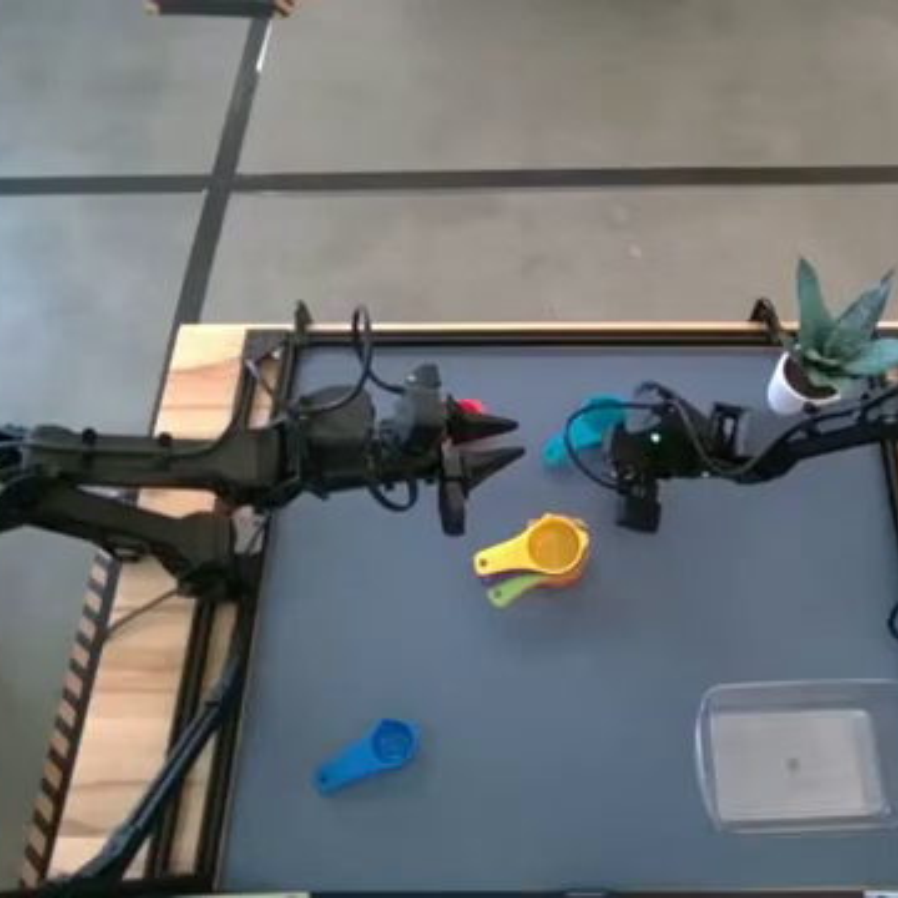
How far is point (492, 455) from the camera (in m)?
0.817
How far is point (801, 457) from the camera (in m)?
0.834
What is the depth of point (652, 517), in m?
0.987
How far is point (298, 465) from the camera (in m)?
0.745
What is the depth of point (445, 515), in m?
0.758
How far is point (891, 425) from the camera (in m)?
0.733
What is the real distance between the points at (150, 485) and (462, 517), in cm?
28.8
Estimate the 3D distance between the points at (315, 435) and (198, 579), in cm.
33.3
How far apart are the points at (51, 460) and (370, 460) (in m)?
0.270
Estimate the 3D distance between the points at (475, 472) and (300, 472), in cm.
17.6
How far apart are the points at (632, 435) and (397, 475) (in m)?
0.288
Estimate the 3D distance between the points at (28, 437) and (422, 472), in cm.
34.7
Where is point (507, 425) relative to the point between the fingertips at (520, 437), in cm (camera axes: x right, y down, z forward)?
-1.3, -1.3, -0.1
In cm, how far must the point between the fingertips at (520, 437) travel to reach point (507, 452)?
3.0
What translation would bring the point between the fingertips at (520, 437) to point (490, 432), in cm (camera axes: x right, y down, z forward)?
-3.2, -0.5, 0.5
